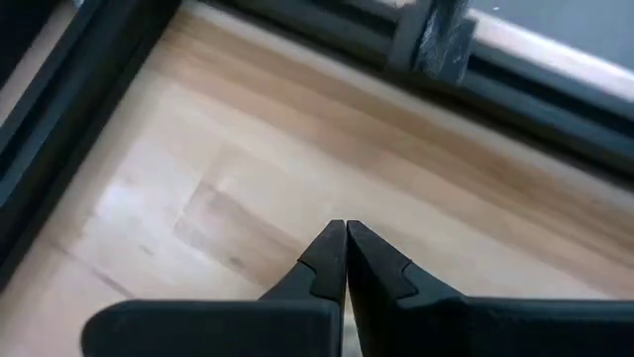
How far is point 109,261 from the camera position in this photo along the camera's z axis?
0.128 meters

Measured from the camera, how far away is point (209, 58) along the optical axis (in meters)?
0.138

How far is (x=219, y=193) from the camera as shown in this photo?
129 millimetres

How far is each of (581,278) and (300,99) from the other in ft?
0.402

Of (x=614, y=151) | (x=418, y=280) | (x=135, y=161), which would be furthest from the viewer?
(x=135, y=161)

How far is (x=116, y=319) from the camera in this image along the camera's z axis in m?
0.035

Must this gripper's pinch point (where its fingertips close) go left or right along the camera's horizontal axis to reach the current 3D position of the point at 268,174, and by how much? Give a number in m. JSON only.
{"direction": "left", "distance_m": 0.030}

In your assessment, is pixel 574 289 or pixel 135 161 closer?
pixel 574 289

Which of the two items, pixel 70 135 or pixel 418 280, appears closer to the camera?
pixel 418 280

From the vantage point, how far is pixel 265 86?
13.4cm

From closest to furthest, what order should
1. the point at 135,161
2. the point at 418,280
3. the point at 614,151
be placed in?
1. the point at 418,280
2. the point at 614,151
3. the point at 135,161

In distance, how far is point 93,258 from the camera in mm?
128

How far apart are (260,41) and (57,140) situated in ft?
0.295

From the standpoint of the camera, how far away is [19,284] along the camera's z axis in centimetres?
12.8

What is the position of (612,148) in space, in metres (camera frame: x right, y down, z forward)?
(0.102, -0.011, 0.110)

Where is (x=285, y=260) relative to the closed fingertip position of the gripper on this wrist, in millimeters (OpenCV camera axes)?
(-23, 11, 13)

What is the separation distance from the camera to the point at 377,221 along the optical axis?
4.78 inches

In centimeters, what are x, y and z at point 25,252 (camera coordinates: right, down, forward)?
(-11.9, 2.9, 12.9)

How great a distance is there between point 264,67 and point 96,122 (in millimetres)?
75

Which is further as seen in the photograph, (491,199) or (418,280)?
(491,199)

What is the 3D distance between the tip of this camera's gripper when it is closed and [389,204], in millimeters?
23

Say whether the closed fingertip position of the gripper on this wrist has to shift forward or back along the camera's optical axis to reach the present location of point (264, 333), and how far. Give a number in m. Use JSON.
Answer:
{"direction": "back", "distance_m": 0.074}

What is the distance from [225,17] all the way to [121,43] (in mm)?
44

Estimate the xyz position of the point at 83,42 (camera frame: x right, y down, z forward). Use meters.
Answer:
(-0.093, -0.055, 0.126)

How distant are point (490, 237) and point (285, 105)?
9.3 centimetres

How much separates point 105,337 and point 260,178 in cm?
9.4

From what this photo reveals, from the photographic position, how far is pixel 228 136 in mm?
132
